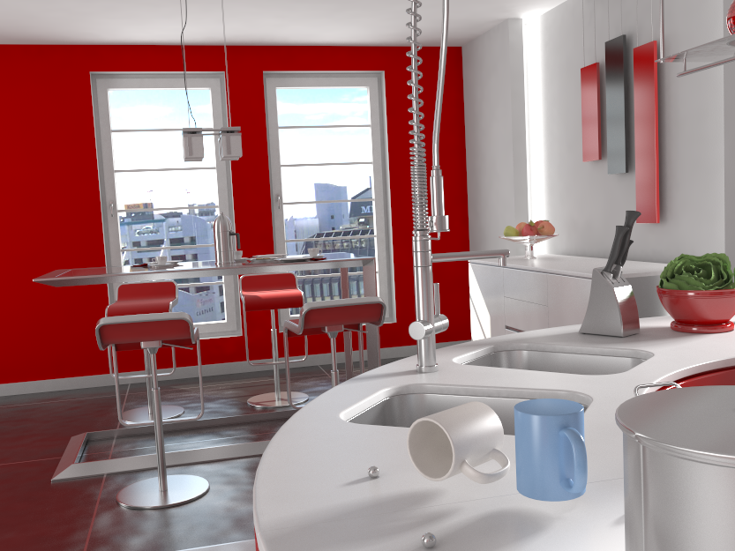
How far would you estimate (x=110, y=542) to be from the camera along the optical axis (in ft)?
10.1

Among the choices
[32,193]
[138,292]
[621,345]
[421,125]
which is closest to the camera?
[421,125]

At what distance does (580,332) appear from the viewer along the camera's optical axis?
83.4 inches

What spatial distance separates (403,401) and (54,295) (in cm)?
502

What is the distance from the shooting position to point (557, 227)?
5635mm

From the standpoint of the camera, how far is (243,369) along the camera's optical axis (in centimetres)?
635

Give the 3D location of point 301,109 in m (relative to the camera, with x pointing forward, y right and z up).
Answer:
(6.47, -0.54, 1.36)

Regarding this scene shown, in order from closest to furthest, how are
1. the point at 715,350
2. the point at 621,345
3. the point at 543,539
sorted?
the point at 543,539 < the point at 715,350 < the point at 621,345

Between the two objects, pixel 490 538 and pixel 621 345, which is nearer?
pixel 490 538

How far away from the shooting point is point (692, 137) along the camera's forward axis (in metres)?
4.12

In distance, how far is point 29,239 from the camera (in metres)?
5.92

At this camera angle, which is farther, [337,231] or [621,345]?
[337,231]

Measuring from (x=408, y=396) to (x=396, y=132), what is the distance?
203 inches

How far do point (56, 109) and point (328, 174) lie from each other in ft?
7.02

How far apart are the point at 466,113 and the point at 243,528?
14.6ft

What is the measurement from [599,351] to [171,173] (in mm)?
4938

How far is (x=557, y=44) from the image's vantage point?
546 centimetres

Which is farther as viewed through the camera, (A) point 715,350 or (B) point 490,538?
(A) point 715,350

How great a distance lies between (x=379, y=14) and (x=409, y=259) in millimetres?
2078

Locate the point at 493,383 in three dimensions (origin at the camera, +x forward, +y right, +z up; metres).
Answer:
(1.57, 0.25, -0.22)

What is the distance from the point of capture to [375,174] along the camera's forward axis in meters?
6.64

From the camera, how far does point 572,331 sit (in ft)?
7.13

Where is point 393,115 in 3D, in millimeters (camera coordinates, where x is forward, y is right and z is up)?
(6529, 214, 1335)
